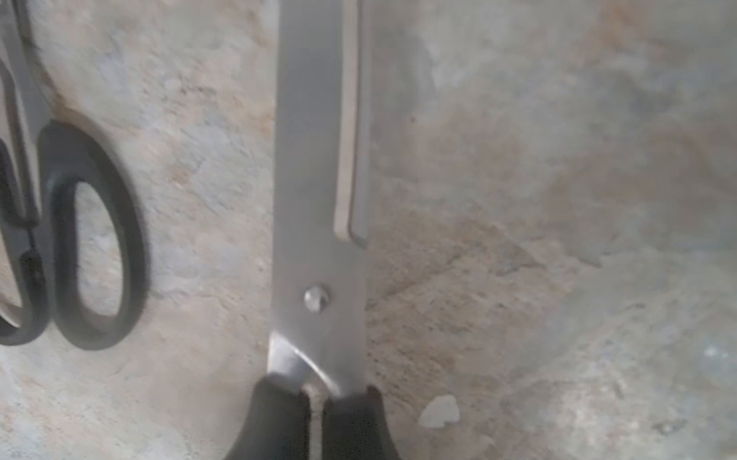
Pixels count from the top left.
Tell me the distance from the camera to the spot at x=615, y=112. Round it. About 9 centimetres.
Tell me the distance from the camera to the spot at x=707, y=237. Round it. About 9 centimetres.
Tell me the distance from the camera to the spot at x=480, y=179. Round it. About 9 centimetres.
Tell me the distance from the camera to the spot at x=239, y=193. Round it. About 10 centimetres.
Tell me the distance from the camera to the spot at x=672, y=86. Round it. About 9 centimetres.
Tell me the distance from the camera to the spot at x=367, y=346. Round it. About 10 centimetres.
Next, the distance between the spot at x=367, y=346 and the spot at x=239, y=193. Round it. About 4 centimetres.
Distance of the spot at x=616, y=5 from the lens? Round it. About 8 centimetres.
